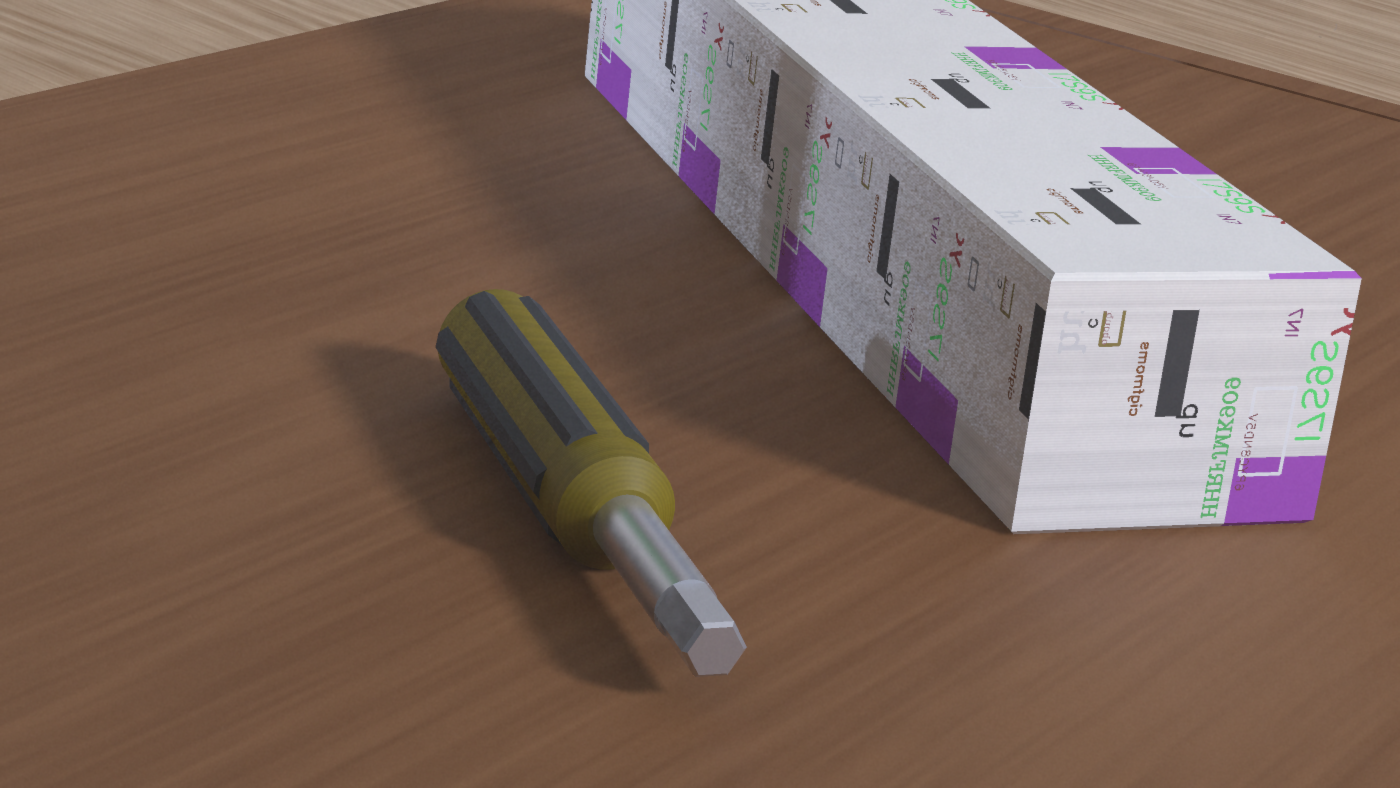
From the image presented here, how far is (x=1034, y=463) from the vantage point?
0.380 meters

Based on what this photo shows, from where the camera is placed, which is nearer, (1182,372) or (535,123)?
(1182,372)

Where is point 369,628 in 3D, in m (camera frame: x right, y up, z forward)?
(-0.037, -0.027, 0.340)

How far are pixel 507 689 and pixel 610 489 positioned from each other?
0.033m

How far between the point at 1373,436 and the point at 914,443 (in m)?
0.071

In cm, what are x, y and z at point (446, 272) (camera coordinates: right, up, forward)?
(-3.8, 1.8, 45.2)

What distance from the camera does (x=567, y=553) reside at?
1.196ft

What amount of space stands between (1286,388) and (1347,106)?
223 millimetres

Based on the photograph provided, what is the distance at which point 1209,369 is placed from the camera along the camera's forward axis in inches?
15.06

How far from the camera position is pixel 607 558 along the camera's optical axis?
35.6 centimetres

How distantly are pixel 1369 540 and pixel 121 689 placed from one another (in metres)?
0.168

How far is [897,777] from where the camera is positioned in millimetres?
321

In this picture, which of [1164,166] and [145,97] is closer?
[1164,166]

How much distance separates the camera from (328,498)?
372mm

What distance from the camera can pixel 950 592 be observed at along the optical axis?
1.200ft

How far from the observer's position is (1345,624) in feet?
1.212

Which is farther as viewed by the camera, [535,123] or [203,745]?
[535,123]
